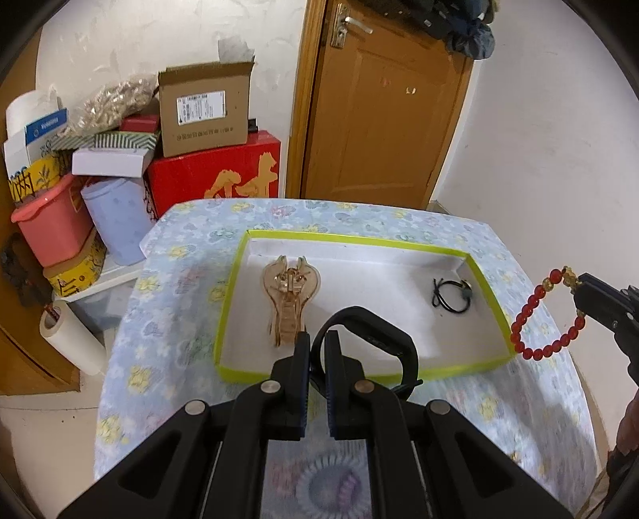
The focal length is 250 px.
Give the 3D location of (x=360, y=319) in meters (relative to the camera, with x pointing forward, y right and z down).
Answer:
(0.131, 0.024, 0.025)

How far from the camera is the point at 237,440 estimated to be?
0.176 feet

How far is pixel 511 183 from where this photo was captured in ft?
2.922

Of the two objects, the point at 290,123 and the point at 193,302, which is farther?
the point at 290,123

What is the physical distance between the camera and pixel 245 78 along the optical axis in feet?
1.530

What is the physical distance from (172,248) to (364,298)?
0.758 feet

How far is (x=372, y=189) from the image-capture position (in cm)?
110.9

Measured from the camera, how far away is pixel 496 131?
853 mm

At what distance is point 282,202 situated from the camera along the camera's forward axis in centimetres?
35.4

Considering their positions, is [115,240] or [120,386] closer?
[120,386]

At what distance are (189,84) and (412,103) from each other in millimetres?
891

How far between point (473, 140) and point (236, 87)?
123.1cm

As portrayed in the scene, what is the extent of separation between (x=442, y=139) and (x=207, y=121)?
45.16 inches

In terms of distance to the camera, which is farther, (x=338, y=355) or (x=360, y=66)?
(x=360, y=66)

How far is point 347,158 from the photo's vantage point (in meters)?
0.926

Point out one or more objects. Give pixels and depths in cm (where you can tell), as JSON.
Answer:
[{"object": "black wristband", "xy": [383, 339], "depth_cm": 13.1}, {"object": "bead", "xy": [451, 296], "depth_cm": 26.1}, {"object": "wooden door", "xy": [383, 104], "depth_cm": 78.7}, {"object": "red box", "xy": [216, 176], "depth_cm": 62.4}, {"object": "blue flowered cloth", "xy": [180, 319], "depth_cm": 20.0}, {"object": "tape roll", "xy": [68, 335]}]

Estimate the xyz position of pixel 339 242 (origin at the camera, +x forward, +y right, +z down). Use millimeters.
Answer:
(265, 25, -34)

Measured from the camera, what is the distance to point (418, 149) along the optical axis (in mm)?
1038
